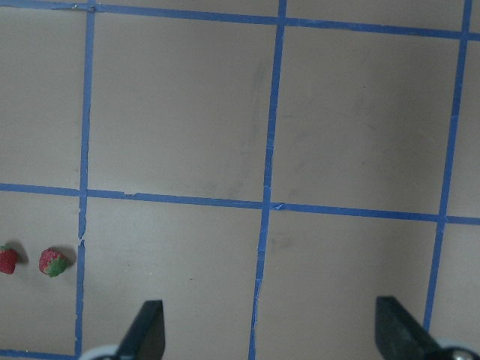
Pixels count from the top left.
> Quick one: lateral offset from the jaws to the strawberry at (52, 264)?
left 25.7 cm
> How far ahead, along the approach direction, is the strawberry at (52, 264) from the gripper fingers?
27.6 cm
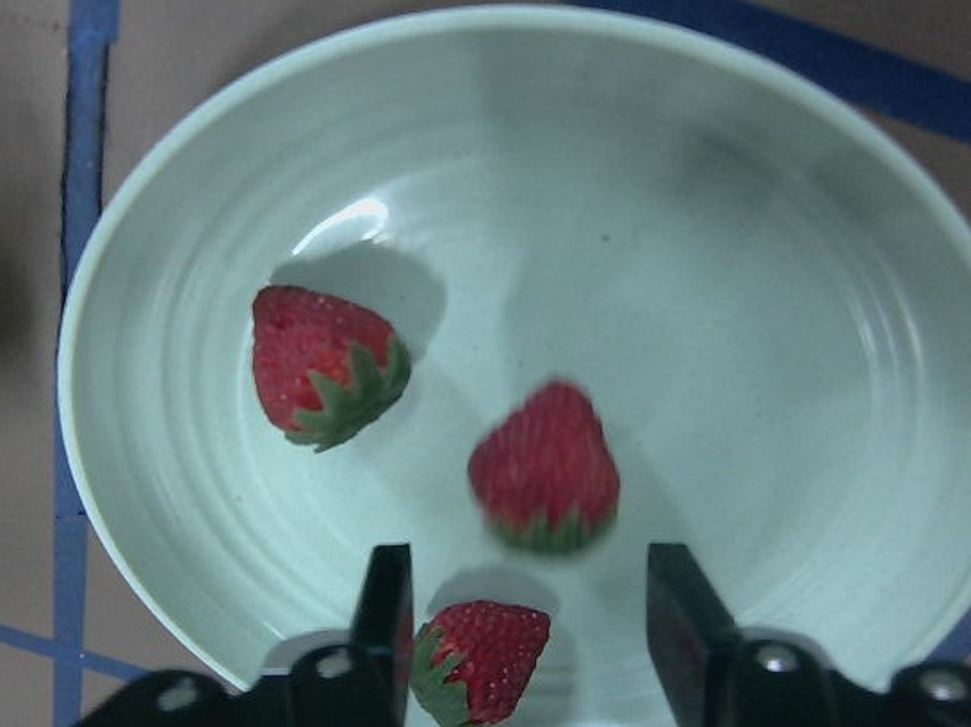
> Quick one: lateral offset from the jaws to the strawberry at (328, 360)?
left 3.9 cm
> How far ahead, along the approach direction, is the strawberry at (328, 360) from the gripper fingers?
0.7 cm
